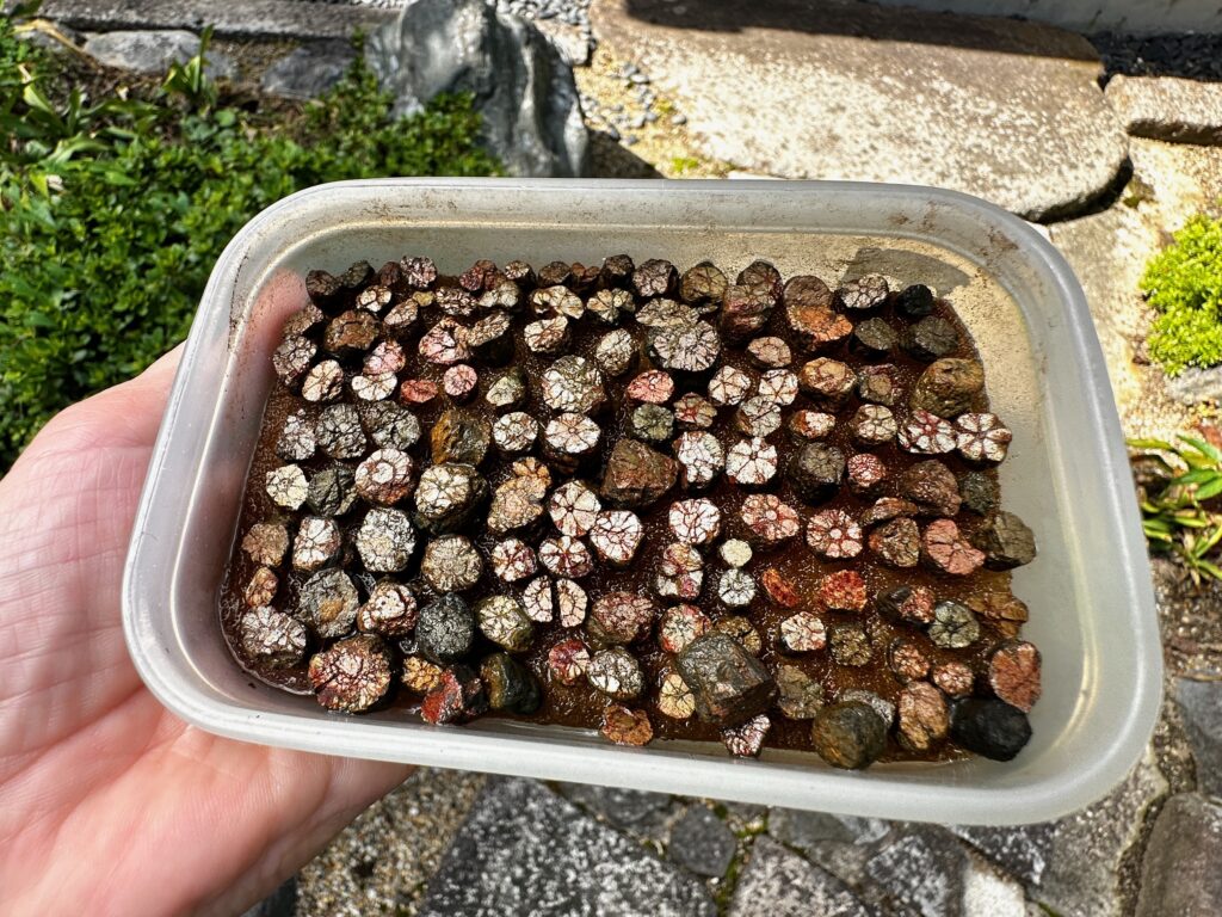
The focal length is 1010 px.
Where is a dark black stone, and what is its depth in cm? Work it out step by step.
Position in the image: (724, 679)
Edge pixels: (689, 646), (761, 712)
Size in pixels = √((761 - 689)² + (712 - 646)²) = 98 px
Physical size ≈ 1.6 cm
Depth = focal length × physical size / size in pixels = 1010 × 1.6 / 98 = 16.5 cm
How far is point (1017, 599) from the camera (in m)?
0.170
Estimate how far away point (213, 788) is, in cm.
18.3
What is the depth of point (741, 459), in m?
0.175
